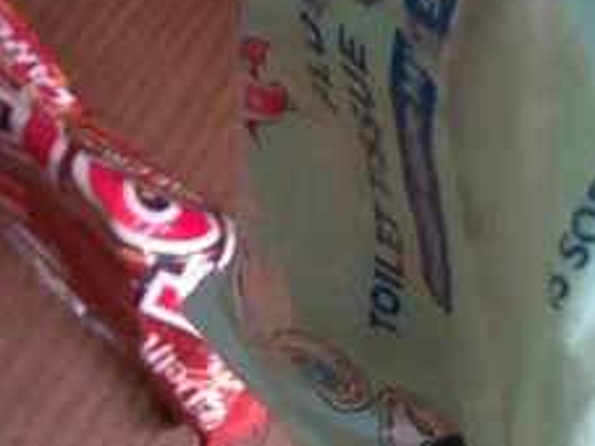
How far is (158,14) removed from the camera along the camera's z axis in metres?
0.223

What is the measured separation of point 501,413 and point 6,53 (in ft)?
0.479

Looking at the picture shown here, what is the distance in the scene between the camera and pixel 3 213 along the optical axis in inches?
7.91

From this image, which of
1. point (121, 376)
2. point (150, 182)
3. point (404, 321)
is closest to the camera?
point (404, 321)

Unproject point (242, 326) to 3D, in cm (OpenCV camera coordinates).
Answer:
(-0.7, 1.5, 13.2)

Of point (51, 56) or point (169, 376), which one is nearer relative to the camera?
point (169, 376)

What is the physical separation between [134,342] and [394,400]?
0.300 ft

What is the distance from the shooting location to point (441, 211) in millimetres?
85

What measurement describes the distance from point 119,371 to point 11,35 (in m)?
0.077

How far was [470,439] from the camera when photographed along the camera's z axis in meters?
0.080

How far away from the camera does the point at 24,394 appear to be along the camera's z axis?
8.01 inches

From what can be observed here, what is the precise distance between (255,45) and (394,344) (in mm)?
40

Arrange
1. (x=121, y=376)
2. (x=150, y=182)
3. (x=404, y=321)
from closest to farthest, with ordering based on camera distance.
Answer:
(x=404, y=321), (x=150, y=182), (x=121, y=376)

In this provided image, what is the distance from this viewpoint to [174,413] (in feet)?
0.703

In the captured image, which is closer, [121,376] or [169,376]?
[169,376]

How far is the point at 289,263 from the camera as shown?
0.389ft

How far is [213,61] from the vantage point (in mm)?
227

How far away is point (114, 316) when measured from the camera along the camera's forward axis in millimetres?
194

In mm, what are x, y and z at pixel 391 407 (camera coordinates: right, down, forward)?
(13, 24, 114)

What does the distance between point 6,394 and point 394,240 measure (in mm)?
130

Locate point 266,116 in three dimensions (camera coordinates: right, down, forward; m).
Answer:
(-0.003, -0.013, 0.110)

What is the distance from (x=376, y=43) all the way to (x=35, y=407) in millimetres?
144

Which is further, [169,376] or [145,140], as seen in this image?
[145,140]
